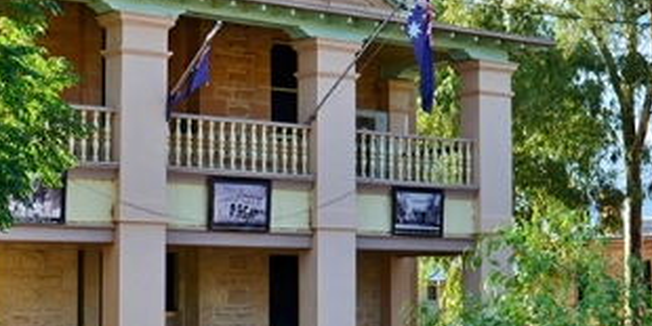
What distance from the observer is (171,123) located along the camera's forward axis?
21.9 meters

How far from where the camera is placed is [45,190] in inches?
760

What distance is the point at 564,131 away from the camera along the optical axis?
34639mm

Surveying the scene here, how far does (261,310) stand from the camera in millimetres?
24715

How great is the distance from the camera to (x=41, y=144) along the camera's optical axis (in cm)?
1515

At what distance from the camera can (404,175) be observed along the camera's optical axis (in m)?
23.5

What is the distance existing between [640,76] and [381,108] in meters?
10.1

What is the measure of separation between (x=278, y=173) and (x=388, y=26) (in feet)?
9.23

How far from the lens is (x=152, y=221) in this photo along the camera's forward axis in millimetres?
20262

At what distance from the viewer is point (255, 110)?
79.3 ft

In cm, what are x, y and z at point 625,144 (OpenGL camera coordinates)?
(675, 43, -3577)

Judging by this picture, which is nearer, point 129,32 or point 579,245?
point 579,245

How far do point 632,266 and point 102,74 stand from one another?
36.0 feet

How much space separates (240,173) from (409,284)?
6.72 m

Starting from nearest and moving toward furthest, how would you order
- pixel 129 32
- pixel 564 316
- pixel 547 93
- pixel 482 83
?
1. pixel 564 316
2. pixel 129 32
3. pixel 482 83
4. pixel 547 93

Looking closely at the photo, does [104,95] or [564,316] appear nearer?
[564,316]

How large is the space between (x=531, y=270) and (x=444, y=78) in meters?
24.5

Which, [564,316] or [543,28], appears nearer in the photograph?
[564,316]

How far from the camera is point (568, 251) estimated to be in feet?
44.4

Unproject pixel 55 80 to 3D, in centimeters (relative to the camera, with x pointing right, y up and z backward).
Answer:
(-274, 83, -1586)

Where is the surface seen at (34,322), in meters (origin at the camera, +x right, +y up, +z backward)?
(-4.08, -2.24, -22.07)

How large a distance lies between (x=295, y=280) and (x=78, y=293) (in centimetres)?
407

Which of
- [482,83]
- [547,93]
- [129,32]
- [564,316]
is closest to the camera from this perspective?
[564,316]
